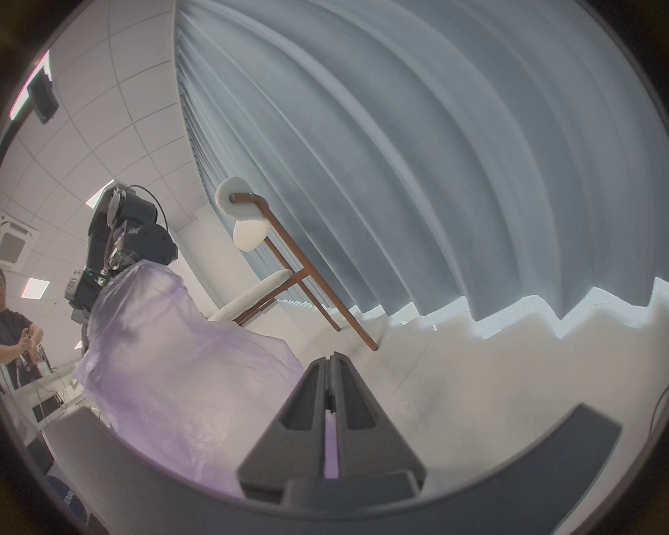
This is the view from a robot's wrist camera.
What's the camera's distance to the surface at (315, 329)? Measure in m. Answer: About 1.162 m
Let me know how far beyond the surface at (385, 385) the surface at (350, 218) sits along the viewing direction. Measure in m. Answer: About 0.164 m
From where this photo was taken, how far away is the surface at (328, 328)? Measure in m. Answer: About 1.054 m
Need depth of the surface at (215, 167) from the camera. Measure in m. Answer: About 1.359 m
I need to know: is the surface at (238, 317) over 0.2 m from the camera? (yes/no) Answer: Yes
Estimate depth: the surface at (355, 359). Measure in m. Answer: About 0.650 m
